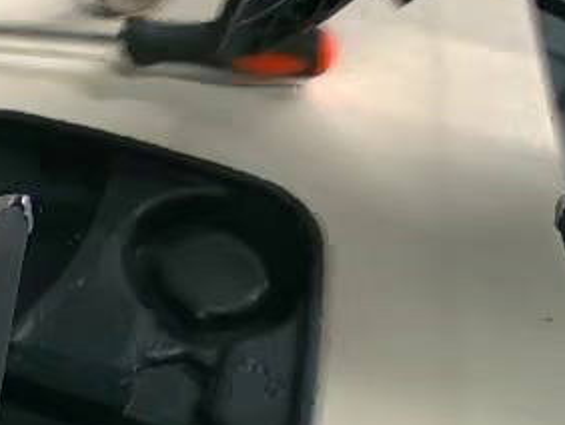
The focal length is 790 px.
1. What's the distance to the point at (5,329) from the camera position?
approximately 93 mm
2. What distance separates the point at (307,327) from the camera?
approximately 222 mm
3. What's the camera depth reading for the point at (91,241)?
approximately 233 mm
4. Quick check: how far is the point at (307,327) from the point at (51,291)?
approximately 72 mm
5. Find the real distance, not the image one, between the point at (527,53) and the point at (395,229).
approximately 163 mm
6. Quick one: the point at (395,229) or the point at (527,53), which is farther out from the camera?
the point at (527,53)
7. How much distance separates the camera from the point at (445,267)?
approximately 279 mm
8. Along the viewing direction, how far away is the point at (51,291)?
approximately 216 mm
